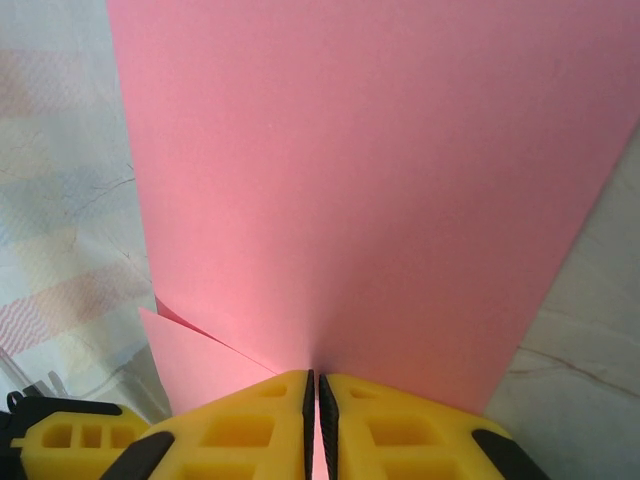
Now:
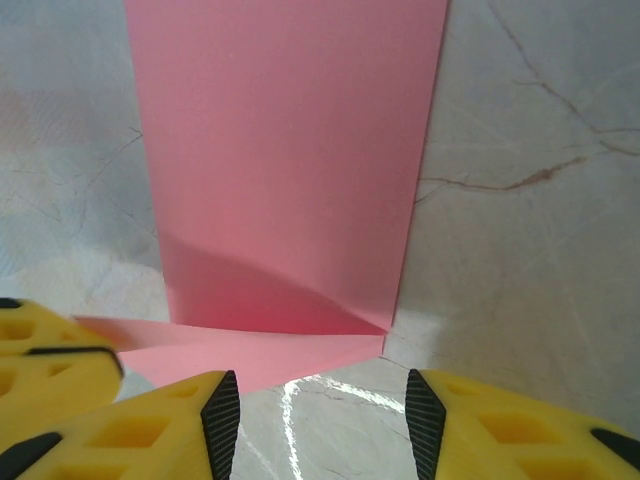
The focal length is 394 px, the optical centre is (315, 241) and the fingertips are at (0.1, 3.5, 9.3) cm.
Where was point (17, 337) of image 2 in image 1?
out of view
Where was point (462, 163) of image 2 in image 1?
[600, 353]
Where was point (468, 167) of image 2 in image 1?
[609, 361]
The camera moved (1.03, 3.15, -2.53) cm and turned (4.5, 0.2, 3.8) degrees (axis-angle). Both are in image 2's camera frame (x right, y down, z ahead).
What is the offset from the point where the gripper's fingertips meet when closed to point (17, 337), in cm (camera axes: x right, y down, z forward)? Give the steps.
Same point in image 1: out of view, so can't triangulate
Depth by eye ≈ 12.2 cm
Right of the camera = (x − centre x) × depth / focal length = (17 − 315) × 12.2 / 394 = -9.2 cm
Down from the camera = (y − centre y) × depth / focal length = (337 − 241) × 12.2 / 394 = 3.0 cm
Offset = (right, down, depth) − fingertips = (-9.2, 3.0, 12.2) − (0.1, 3.5, 9.3) = (-9.3, -0.5, 2.9) cm
If I closed now, would that point be between the fingertips? no
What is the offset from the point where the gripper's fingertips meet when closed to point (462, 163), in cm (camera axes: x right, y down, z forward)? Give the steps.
Same point in image 1: (600, 353)
Lens distortion: small
Without the rotation = (600, 353) rotated by (-4.5, -0.2, -3.8) degrees = (613, 367)
Parallax in y = 367 − 163 = 204 px
Pixels from centre = 367 − 241 = 126 px
Depth = (focal length × move down − pixels from centre × move ahead) / parallax = (394 × 3.15 − 126 × (-2.53)) / 204 = (1241.1 − (-318.78)) / 204 = 1559.88 / 204 = 7.6 cm
Right of the camera = (x − centre x) × depth / focal length = (462 − 315) × 7.6 / 394 = 2.8 cm
Down from the camera = (y − centre y) × depth / focal length = (163 − 241) × 7.6 / 394 = -1.5 cm
Offset = (right, down, depth) − fingertips = (2.8, -1.5, 7.6) − (0.1, 3.5, 9.3) = (2.7, -5.0, -1.7) cm
If I closed now, would that point be between the fingertips? no
